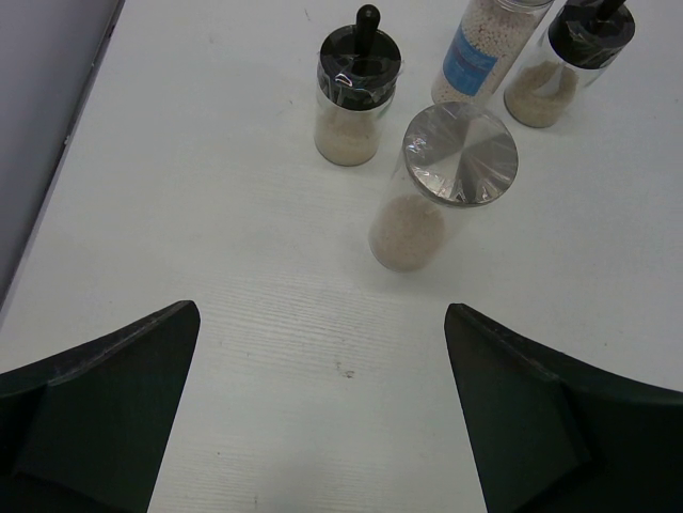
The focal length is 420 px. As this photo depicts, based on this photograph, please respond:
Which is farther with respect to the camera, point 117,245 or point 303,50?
point 303,50

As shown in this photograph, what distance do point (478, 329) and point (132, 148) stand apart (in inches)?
14.73

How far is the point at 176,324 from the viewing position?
0.129 m

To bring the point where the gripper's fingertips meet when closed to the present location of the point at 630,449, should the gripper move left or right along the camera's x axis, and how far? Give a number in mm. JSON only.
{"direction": "right", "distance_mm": 47}

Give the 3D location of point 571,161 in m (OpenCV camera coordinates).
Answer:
(0.238, -0.103, 0.419)

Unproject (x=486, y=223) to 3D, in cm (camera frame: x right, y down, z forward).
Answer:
(14.1, -3.7, 39.1)

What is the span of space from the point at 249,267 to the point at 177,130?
153 mm

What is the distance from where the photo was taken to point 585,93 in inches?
17.56

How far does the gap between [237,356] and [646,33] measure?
57.3cm

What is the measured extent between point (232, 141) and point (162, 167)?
6.8 cm

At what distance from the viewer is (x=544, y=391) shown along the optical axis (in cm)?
8.1

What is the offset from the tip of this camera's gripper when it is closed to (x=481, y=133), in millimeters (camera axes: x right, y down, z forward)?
(90, -92, 91)

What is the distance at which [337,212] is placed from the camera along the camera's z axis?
38.2 cm

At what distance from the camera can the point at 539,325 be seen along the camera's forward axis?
36.6 cm

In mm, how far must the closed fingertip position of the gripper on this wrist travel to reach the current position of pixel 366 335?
209

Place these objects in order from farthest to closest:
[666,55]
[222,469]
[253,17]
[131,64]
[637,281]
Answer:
[666,55] > [253,17] > [131,64] > [637,281] > [222,469]

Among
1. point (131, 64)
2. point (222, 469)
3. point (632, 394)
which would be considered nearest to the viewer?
point (632, 394)

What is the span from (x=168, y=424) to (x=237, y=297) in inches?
9.17

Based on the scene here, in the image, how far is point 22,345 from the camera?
0.329 m

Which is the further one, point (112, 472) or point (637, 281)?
point (637, 281)

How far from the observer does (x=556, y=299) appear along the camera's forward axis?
1.227 feet

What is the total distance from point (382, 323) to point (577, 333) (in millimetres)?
175

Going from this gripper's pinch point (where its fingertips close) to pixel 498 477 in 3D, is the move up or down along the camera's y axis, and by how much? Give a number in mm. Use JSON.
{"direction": "down", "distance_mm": 36}

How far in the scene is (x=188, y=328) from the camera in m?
0.139

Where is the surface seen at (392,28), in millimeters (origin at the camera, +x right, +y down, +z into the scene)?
(61, -256, 451)

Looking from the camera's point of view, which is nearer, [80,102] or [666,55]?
[80,102]

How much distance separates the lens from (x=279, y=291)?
0.357m
